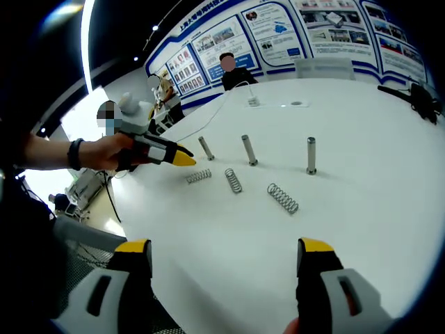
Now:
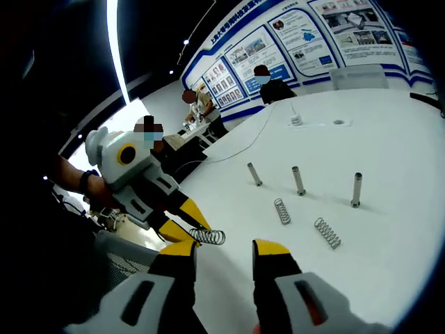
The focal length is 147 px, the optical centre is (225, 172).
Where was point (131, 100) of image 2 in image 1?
[93, 88]
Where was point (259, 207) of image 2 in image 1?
[210, 179]
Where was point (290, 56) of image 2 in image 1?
[257, 46]
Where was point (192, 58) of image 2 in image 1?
[158, 45]
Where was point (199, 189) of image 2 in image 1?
[154, 169]
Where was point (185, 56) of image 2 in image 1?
[152, 42]
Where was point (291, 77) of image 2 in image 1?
[256, 66]
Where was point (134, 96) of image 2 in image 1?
[97, 84]
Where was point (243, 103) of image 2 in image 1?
[204, 90]
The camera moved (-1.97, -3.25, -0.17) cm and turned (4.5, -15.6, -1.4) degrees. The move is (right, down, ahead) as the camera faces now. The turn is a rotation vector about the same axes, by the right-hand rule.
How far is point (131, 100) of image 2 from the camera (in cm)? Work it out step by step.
Match in image 1: (93, 88)
Lens distortion: too large to triangulate
Depth by eye ≈ 348.5 cm
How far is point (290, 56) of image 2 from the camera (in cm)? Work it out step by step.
Match in image 1: (257, 46)
Lens distortion: too large to triangulate
Depth by eye ≈ 146.9 cm
